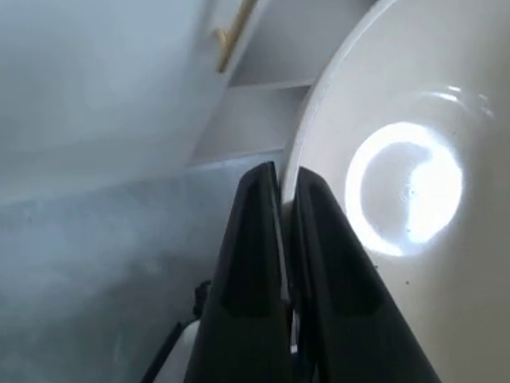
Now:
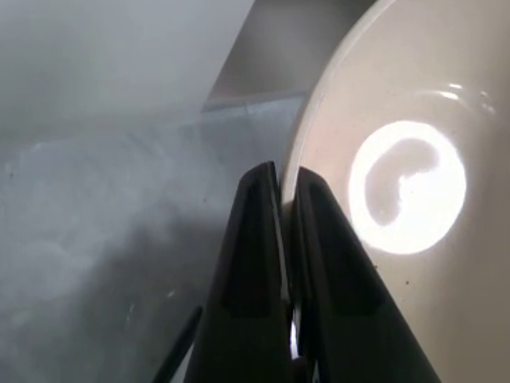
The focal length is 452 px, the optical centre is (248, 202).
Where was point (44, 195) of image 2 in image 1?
[56, 235]
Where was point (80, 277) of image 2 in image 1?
[84, 303]
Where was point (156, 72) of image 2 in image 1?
[148, 146]
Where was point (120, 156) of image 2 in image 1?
[119, 203]
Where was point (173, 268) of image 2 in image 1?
[161, 296]
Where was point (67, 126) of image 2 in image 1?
[77, 183]
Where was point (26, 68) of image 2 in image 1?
[53, 149]
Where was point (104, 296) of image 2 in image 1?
[103, 319]
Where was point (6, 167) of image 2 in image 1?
[25, 212]
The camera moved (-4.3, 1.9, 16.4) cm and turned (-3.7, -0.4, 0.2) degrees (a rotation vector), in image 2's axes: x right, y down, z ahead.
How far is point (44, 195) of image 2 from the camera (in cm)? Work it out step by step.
Match in image 1: (56, 235)
Lens distortion: small
Corrected for the turn = (56, 235) rotated by (3.7, 0.4, -0.2) degrees = (60, 206)
Parallax in x = 60 - 44 = 16 px
Pixels from centre = 60 - 248 = -188 px
Depth = (focal length * move right - pixels from centre * move ahead) / parallax = (452 * (-4.3) - (-188) * 16.4) / 16 = (-1943.6 - (-3083.2)) / 16 = 1139.6 / 16 = 71.2 cm
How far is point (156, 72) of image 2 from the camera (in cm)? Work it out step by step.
Match in image 1: (148, 146)
Lens distortion: small
Corrected for the turn = (148, 146) rotated by (3.7, 0.4, -0.2) degrees = (150, 117)
Parallax in y = 117 - 72 = 45 px
Pixels from centre = 117 - 202 = -85 px
Depth = (focal length * move down - pixels from centre * move ahead) / parallax = (452 * 1.9 - (-85) * 16.4) / 45 = (858.8 - (-1394)) / 45 = 2252.8 / 45 = 50.1 cm
